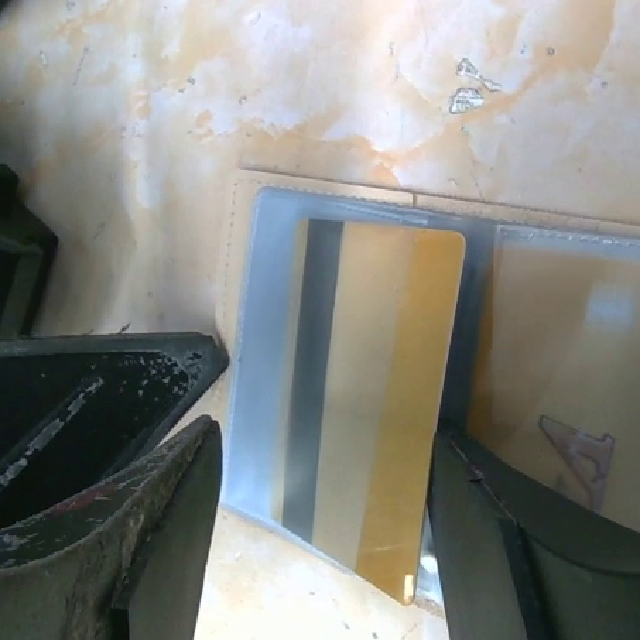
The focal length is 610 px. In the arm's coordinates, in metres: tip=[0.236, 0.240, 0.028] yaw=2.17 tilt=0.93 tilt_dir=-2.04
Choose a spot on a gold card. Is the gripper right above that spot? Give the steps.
Gold card: at (366, 383)
Going straight down, the gripper lands at: (350, 418)
Error right in the picture ≈ 0.005 m
Error up in the picture ≈ 0.010 m
Picture right, in the arm's axes = (cos(yaw), sin(yaw)) = (cos(2.17), sin(2.17)) = (-0.564, 0.826)
Picture up, in the arm's axes = (-sin(yaw), cos(yaw)) = (-0.826, -0.564)
Move = error right · picture right + error up · picture up = 0.005 · (-0.564, 0.826) + 0.010 · (-0.826, -0.564) = (-0.011, -0.002) m
Target = tip + move = (0.236, 0.240) + (-0.011, -0.002) = (0.225, 0.238) m
Length of the move = √((-0.011)² + (-0.002)²) = 0.011 m
Lined up (within 0.02 m)? 0.011 < 0.02, so yes
